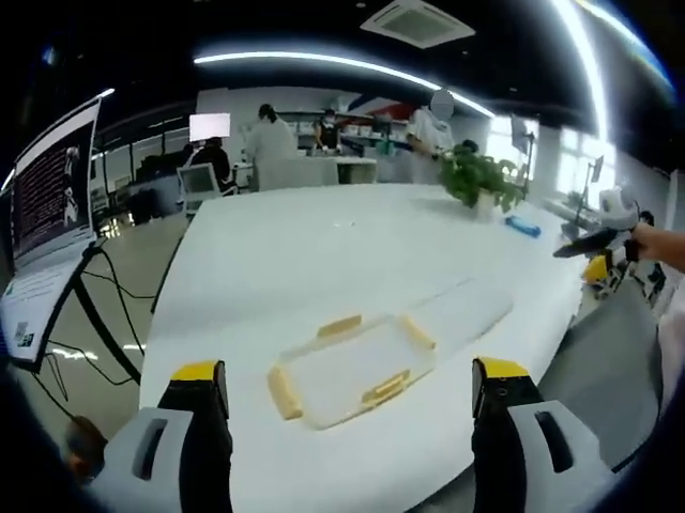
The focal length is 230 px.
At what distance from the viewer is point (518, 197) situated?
0.760 m

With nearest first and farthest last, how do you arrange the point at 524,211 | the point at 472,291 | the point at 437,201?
the point at 472,291
the point at 437,201
the point at 524,211

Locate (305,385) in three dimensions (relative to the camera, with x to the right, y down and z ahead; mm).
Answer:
(-49, 143, 220)

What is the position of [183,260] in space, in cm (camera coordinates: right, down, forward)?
(-39.9, 0.9, 44.1)

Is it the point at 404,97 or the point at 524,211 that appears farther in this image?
the point at 404,97

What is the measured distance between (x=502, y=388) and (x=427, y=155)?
1906 millimetres

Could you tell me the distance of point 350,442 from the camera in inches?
6.36

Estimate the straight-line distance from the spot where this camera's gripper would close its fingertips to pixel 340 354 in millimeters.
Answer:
156

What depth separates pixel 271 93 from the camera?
3806mm

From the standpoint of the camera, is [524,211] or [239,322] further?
[524,211]

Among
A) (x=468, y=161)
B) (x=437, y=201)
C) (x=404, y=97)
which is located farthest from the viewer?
(x=404, y=97)

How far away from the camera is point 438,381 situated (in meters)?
0.225

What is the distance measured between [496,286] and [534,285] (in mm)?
133

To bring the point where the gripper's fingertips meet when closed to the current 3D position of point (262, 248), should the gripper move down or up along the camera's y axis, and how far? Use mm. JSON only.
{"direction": "up", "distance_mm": 69}

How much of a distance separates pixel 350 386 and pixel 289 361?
79mm

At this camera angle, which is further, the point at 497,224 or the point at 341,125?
the point at 341,125

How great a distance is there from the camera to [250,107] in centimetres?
378.3

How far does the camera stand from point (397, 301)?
1.177ft

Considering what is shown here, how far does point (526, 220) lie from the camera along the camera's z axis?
3.041 feet

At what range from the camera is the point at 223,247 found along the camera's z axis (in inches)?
19.86

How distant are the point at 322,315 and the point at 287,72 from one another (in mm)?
5151

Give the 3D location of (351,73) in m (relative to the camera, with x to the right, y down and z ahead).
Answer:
(0.048, -3.946, 3.700)

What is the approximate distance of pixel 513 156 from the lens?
3.646 m

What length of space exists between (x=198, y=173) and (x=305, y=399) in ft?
7.293

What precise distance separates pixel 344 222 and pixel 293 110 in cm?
487.4

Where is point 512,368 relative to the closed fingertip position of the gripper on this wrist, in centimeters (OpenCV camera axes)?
(7.7, 0.1, -5.0)

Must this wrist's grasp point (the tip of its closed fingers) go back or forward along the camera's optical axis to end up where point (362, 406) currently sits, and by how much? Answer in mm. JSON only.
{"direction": "forward", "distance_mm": 75}
